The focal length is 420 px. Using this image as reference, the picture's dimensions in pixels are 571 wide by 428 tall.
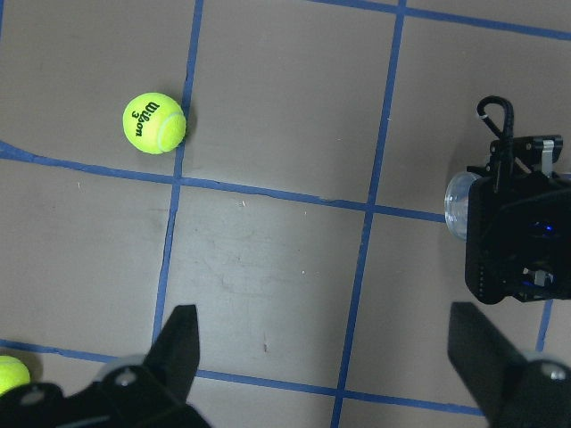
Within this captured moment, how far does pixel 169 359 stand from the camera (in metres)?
0.111

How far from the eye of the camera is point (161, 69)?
0.493 metres

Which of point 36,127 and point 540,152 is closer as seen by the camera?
point 540,152

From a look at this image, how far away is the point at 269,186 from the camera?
503 millimetres

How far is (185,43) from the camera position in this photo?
49.1cm

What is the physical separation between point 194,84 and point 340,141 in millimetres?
185

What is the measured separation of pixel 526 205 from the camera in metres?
0.311

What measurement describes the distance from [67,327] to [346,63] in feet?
1.537

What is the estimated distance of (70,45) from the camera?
0.491 metres

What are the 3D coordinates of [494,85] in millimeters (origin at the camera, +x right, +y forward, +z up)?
(240, 495, 152)

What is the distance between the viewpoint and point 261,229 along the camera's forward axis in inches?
19.95

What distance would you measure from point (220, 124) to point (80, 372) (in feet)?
1.163

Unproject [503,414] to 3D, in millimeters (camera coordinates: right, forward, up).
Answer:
(40, 78, -38)

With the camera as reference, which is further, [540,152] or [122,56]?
[122,56]

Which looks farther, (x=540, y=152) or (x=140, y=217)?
(x=140, y=217)

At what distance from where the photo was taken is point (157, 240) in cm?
50.7

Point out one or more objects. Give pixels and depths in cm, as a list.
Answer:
- tennis ball [153,123]: 43.7 cm

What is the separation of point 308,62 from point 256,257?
0.789 feet
